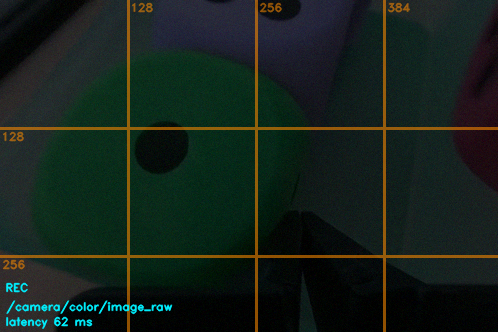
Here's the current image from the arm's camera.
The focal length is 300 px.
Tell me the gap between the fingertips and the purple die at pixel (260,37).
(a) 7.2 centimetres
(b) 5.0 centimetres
(a)
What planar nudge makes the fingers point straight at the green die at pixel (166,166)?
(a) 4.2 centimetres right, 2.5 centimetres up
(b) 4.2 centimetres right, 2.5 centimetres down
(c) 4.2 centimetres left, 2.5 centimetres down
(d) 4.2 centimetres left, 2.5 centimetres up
(d)
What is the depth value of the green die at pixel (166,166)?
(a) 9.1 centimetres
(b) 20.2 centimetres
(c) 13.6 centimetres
(a)
